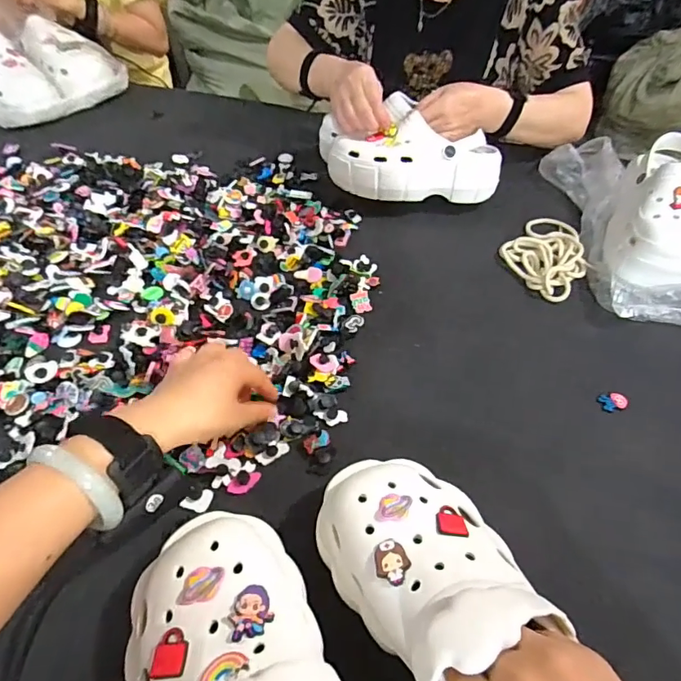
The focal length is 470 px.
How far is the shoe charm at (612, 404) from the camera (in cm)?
49.9
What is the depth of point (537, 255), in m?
0.63
